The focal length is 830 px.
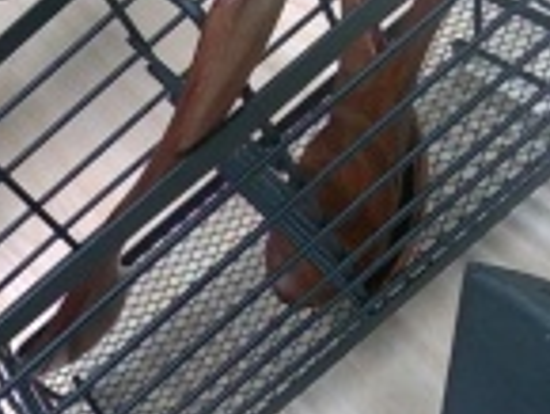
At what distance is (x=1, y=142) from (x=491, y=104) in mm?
221

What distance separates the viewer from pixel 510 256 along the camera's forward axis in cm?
27.3

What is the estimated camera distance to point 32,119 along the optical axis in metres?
0.389

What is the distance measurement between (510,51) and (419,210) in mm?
109

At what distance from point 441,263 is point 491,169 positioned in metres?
0.033

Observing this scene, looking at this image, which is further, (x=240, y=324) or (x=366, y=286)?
(x=240, y=324)

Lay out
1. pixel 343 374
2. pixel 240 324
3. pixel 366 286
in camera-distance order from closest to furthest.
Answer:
pixel 366 286, pixel 343 374, pixel 240 324

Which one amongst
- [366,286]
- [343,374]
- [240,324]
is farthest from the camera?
[240,324]

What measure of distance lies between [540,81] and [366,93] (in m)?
0.086

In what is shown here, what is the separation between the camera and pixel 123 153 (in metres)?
0.355

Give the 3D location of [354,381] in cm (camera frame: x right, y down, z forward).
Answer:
(2.4, 5.5, 26.7)

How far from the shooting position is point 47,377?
0.295 meters

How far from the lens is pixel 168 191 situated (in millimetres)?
162

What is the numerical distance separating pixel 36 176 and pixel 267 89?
23.0 centimetres

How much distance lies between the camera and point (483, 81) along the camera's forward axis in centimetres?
30.9

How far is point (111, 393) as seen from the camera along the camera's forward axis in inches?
11.45

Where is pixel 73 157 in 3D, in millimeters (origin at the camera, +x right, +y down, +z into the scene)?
(-90, -22, 364)

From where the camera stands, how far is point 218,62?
14.3cm

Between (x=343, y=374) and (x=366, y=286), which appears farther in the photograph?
(x=343, y=374)

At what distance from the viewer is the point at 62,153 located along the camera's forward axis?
0.369 meters

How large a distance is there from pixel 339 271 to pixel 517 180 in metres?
0.056

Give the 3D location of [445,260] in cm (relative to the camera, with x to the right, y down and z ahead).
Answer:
(4.6, 1.5, 24.4)
